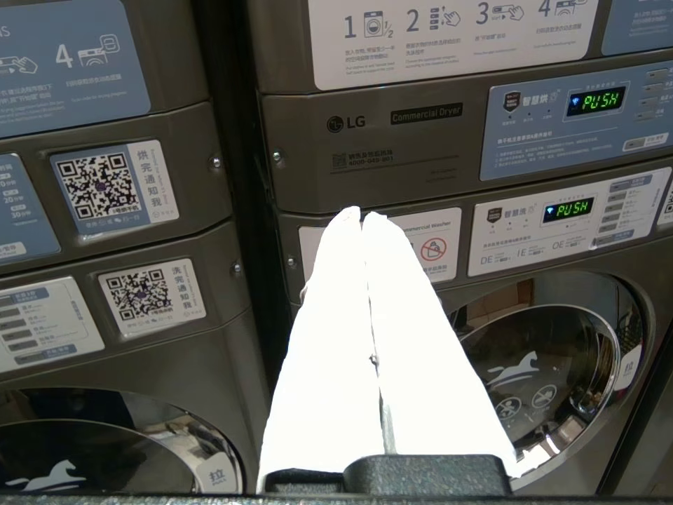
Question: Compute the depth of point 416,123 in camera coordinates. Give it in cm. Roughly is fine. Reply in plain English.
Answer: In this image, the depth of point 416,123 is roughly 48 cm.

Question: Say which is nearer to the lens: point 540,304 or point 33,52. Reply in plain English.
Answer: Of point 540,304 and point 33,52, the one in front from the camera's view is point 33,52.

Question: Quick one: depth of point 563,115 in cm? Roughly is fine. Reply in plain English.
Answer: The range from the camera to point 563,115 is 51 cm.

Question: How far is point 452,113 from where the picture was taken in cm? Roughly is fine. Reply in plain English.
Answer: The image puts point 452,113 at a depth of 48 cm.

